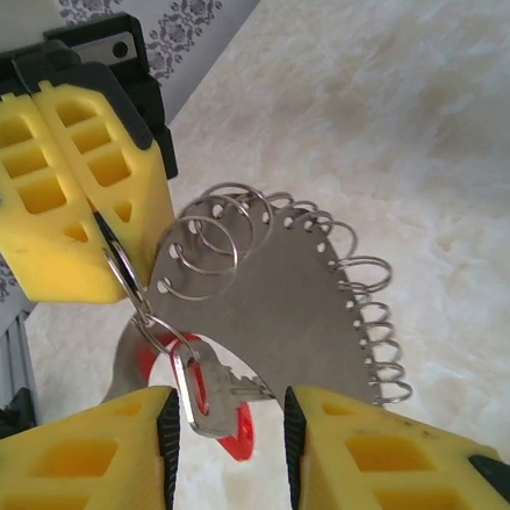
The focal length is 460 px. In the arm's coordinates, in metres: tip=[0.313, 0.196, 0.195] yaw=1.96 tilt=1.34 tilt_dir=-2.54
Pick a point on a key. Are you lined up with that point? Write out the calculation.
Key: at (220, 399)
Spot straight below the gripper: below the picture
Error right in the picture ≈ -0.023 m
Error up in the picture ≈ 0.018 m
Picture right, in the arm's axes = (cos(yaw), sin(yaw)) = (cos(1.96), sin(1.96)) = (-0.379, 0.925)
Picture up, in the arm's axes = (-sin(yaw), cos(yaw)) = (-0.925, -0.379)
Move = error right · picture right + error up · picture up = -0.023 · (-0.379, 0.925) + 0.018 · (-0.925, -0.379) = (-0.008, -0.028) m
Goal = tip + move = (0.313, 0.196) + (-0.008, -0.028) = (0.305, 0.168) m
Distance to move = √((-0.008)² + (-0.028)²) = 0.029 m
Lined up (within 0.02 m)? 0.029 ≥ 0.02, so no
